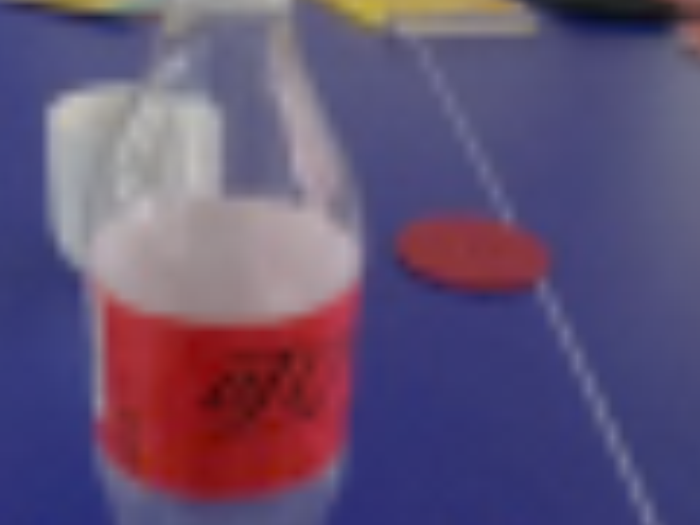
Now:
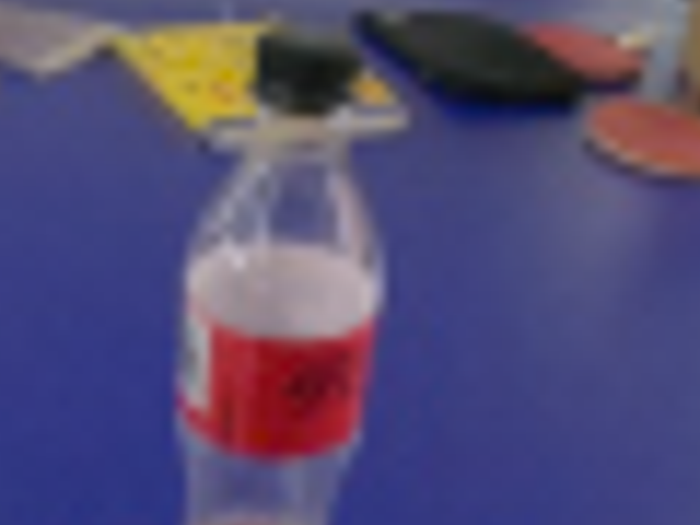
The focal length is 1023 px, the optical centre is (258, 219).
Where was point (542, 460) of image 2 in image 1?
[664, 189]
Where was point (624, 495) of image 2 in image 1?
out of view
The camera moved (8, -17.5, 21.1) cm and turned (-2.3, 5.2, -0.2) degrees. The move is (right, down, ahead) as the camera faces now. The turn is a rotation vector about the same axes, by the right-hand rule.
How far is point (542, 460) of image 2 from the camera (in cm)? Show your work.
Same point in image 1: (664, 189)
Lens distortion: too large to triangulate
Estimated depth: about 50.9 cm
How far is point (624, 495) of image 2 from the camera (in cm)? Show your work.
Same point in image 1: out of view, so can't triangulate
Estimated depth: about 48.6 cm
